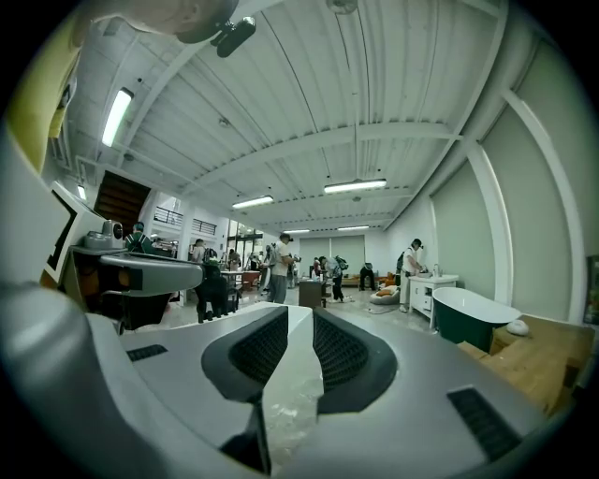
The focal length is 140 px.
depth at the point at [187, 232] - 3.08m.
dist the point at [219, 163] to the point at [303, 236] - 4.19m.
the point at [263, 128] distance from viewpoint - 1.68m.
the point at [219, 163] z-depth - 2.32m.
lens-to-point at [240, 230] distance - 5.72m.
